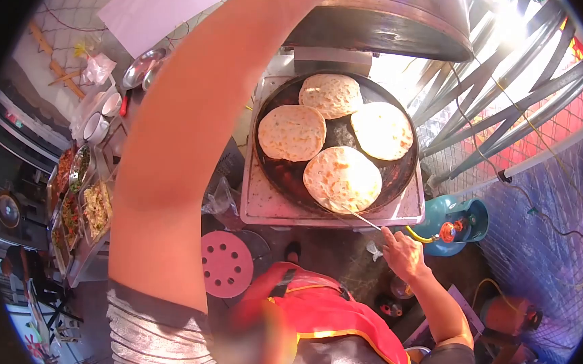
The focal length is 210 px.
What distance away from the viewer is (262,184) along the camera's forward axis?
68.7 cm

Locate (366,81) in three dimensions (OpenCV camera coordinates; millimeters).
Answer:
(300, -411, 735)

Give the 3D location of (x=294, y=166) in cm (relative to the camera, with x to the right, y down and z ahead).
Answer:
(0.8, -4.9, 66.4)

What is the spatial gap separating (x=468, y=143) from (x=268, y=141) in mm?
1052

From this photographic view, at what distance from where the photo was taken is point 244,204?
2.187 ft

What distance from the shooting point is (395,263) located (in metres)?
0.376

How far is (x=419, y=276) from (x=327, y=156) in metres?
0.445

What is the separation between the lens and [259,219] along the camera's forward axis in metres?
0.635

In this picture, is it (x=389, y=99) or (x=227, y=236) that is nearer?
(x=389, y=99)

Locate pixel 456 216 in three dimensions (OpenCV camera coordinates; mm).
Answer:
(764, 159, 731)

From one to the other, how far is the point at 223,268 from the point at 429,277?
2.628 feet

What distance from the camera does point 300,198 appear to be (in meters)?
0.614

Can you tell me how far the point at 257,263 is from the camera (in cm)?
122.5

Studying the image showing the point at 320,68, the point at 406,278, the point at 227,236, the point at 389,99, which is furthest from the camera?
the point at 227,236

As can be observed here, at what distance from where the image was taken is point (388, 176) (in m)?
0.627

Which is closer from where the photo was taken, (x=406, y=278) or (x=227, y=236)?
(x=406, y=278)

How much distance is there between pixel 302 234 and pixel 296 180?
2.313 ft

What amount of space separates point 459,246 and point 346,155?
829 millimetres

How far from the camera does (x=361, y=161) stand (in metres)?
0.645

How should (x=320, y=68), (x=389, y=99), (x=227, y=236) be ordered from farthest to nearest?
(x=227, y=236), (x=320, y=68), (x=389, y=99)

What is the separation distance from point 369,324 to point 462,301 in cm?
106.8

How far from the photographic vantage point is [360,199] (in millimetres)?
595
